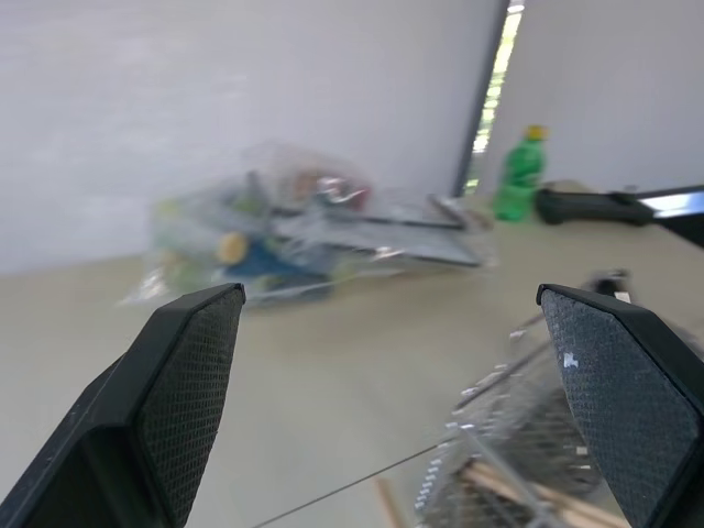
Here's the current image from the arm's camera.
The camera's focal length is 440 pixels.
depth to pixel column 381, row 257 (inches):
21.0
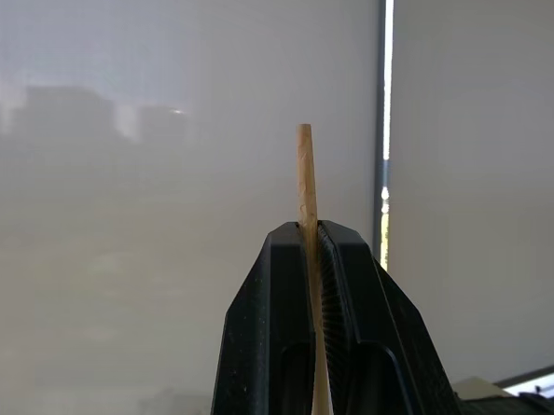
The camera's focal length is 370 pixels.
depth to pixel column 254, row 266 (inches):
3.0
